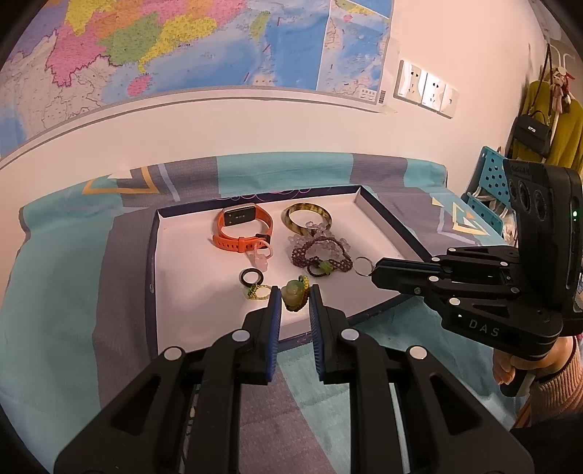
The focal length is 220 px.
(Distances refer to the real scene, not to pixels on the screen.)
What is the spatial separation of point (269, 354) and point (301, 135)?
0.356 m

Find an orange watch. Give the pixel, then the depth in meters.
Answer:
(242,228), 0.267 meters

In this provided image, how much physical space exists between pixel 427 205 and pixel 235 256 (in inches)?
14.78

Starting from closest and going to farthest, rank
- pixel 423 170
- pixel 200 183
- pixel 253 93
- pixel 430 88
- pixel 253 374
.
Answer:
pixel 253 374
pixel 253 93
pixel 200 183
pixel 430 88
pixel 423 170

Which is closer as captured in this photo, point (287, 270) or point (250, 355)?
point (250, 355)

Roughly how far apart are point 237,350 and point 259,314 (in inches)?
1.04

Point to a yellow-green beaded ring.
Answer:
(257, 292)

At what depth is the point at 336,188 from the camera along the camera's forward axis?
31.9 centimetres

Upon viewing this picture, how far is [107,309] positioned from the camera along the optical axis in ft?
0.503

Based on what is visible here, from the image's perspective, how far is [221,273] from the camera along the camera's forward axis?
0.213 metres

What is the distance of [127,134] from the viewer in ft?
0.785

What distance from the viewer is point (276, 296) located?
0.359 ft

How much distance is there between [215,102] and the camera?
270 mm

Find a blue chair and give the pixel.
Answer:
[486, 182]

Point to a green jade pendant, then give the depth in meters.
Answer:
(293,294), 0.121 meters

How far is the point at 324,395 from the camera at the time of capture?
140 mm

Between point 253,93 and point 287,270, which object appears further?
point 253,93

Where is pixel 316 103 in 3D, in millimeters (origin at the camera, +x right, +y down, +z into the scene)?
(38, -219, 326)

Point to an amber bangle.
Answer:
[307, 219]

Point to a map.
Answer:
(182,47)

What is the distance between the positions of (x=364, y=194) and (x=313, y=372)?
0.862ft

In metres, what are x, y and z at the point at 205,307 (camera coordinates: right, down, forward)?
(-0.079, 0.064, 0.183)

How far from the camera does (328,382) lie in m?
0.066
